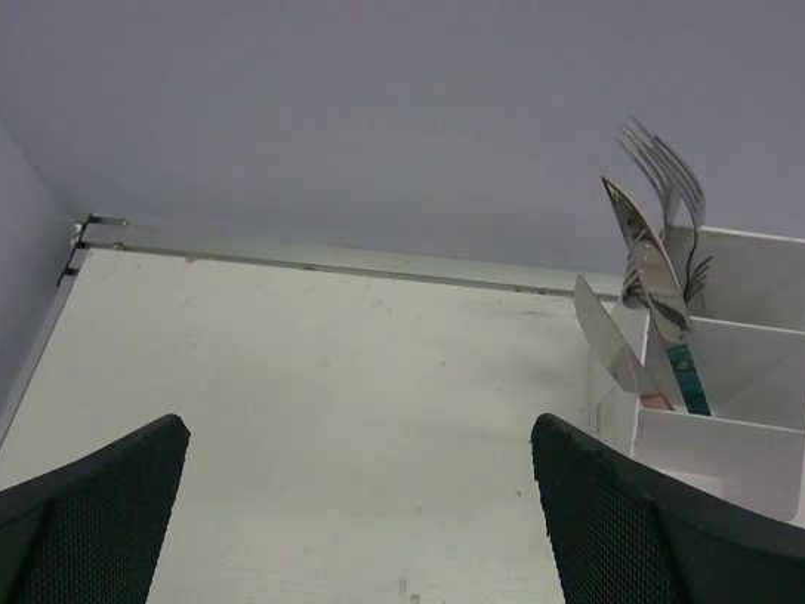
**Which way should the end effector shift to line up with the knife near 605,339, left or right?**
Right

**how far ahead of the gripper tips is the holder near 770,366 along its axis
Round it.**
14 cm

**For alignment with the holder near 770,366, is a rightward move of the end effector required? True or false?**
True

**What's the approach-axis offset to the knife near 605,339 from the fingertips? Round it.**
11 cm

